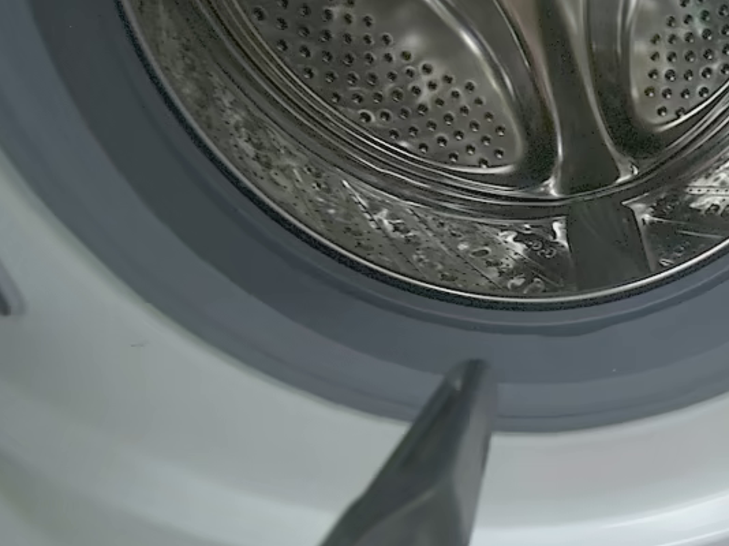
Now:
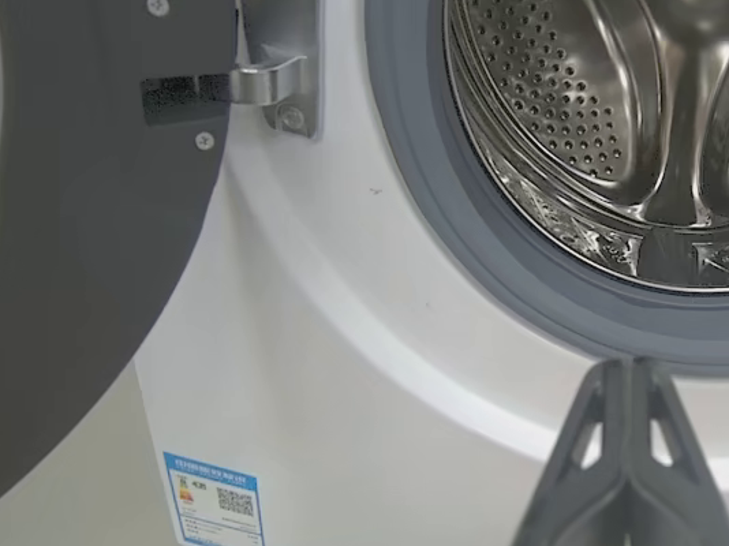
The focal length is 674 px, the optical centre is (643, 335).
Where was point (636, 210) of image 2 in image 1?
[549, 187]
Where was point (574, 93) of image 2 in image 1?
[422, 80]
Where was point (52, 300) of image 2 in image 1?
out of view
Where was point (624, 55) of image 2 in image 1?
[460, 14]
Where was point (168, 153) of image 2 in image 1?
out of view
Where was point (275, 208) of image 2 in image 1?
[20, 416]
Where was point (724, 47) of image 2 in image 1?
out of view
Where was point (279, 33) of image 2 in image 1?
out of view
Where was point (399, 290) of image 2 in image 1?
[246, 447]
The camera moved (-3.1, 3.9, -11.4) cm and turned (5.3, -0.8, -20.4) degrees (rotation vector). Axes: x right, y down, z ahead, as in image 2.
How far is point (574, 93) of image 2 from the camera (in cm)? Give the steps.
In image 1: (422, 80)
Lens distortion: small
With the camera's turn undone = (422, 80) rotated by (-5.3, 0.8, 20.4) degrees = (527, 92)
Shift in x = 527 - 574 = -47 px
Pixels from centre = 527 - 643 = -116 px
Depth = (focal length × move right - pixels from centre × move ahead) / shift = (674 × (-3.1) - (-116) × (-11.4)) / (-47) = (-2089.4 - 1322.4) / (-47) = -3411.8 / (-47) = 72.6 cm
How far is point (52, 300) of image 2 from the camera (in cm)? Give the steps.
In image 1: out of view, so can't triangulate
Estimated depth ≈ 26.0 cm
